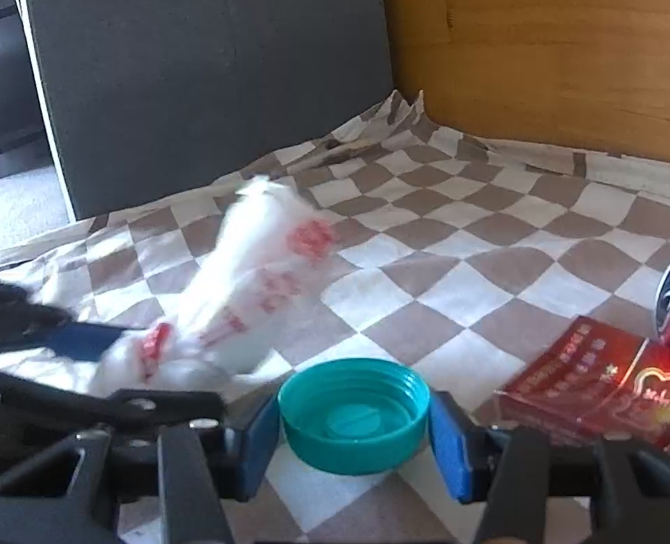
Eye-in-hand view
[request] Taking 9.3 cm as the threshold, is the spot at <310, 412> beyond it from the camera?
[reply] yes
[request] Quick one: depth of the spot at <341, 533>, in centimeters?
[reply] 14.9 cm
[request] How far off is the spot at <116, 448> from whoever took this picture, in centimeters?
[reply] 8.9 cm
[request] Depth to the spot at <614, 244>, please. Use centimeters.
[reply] 28.1 cm
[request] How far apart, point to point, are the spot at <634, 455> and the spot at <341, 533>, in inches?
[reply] 4.0 in
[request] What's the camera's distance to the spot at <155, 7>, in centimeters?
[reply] 37.7 cm
